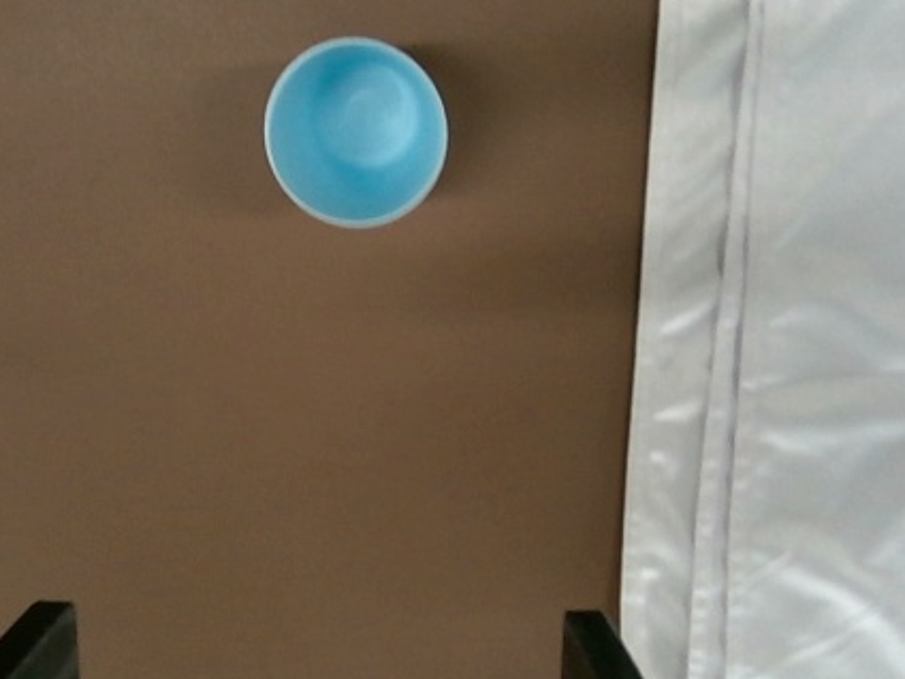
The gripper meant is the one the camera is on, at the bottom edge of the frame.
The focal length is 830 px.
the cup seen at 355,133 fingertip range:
292 mm.
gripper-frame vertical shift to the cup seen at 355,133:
Up 140 mm.
